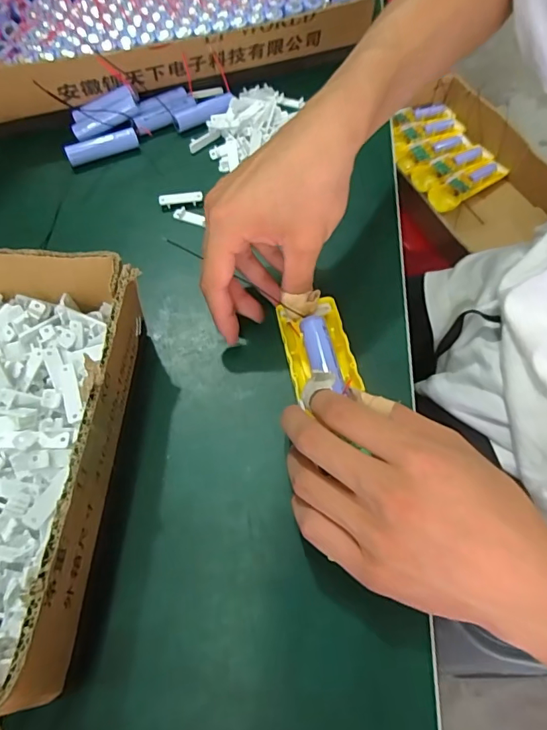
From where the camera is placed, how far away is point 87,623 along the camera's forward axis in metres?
0.26

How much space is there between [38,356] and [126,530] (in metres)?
0.12

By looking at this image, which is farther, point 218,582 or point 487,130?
point 487,130

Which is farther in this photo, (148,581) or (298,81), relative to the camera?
(298,81)

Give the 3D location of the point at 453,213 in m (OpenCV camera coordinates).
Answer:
(0.300, -0.256, 0.756)

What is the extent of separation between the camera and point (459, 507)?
0.22m

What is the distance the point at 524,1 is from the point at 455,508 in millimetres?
343

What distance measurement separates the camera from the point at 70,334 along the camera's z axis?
0.29 metres

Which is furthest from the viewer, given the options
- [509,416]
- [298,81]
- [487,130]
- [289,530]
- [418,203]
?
[487,130]

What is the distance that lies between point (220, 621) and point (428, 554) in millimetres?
114

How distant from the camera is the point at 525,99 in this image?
1571 millimetres

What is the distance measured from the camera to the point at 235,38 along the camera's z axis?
0.42m

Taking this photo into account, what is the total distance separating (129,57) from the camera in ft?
1.33

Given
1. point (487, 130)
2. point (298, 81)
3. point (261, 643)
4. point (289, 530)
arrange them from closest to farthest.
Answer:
point (261, 643) → point (289, 530) → point (298, 81) → point (487, 130)

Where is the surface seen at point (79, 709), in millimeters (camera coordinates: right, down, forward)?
(-92, 162, 247)

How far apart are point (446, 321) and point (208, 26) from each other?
0.36 metres

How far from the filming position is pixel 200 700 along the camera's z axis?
0.812 feet

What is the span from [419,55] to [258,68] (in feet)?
0.79

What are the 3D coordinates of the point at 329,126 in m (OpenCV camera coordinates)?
(0.033, -0.142, 0.262)

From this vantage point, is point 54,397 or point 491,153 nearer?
point 54,397

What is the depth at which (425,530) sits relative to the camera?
218mm

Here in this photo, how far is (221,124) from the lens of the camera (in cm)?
42.7

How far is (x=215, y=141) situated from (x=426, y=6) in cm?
21.8
